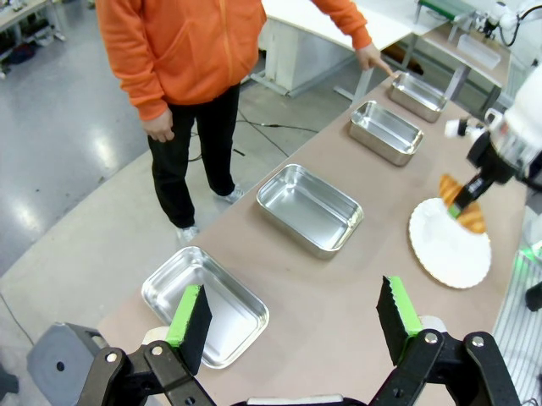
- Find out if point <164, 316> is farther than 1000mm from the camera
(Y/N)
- N
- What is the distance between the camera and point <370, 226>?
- 610mm
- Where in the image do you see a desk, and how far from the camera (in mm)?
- <339, 288>, 530mm
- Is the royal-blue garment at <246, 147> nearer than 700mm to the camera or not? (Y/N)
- There isn't a royal-blue garment in this view.
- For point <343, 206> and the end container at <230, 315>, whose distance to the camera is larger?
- Point <343, 206>
